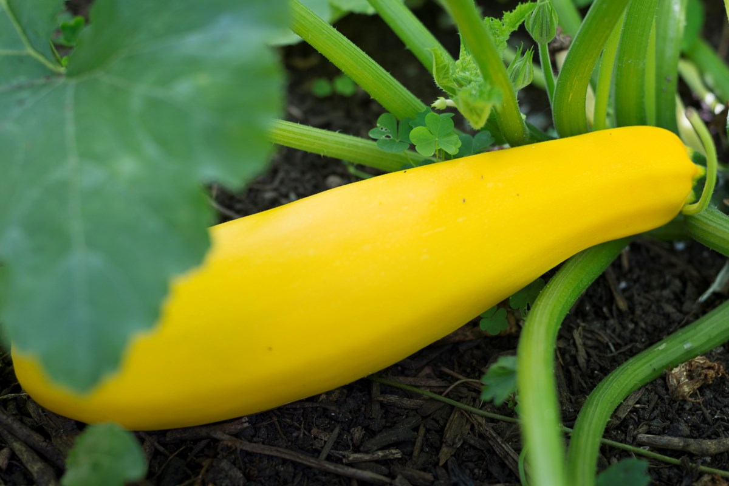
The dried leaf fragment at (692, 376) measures 1.7 centimeters across.
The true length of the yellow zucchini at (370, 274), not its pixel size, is 25.4 centimeters.
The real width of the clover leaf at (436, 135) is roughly 1.8 centimeters.
